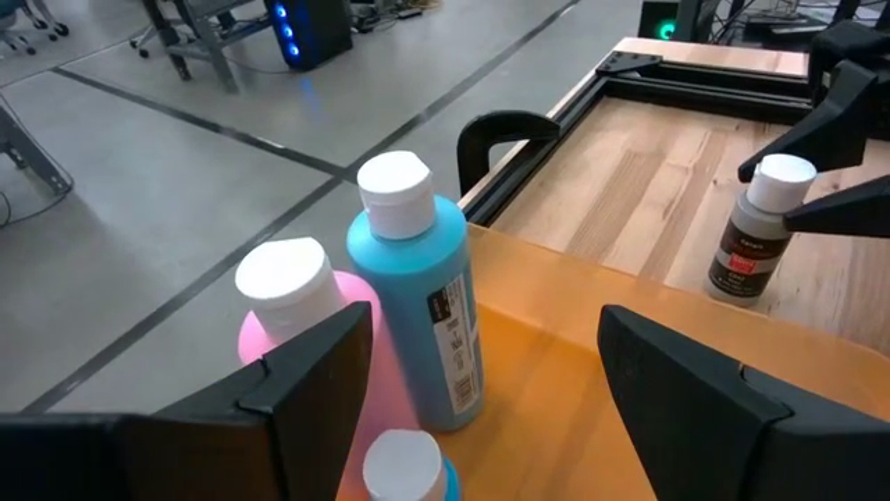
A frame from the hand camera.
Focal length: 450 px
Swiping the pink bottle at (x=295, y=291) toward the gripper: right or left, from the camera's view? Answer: right
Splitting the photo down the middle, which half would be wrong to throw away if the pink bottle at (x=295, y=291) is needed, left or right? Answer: left
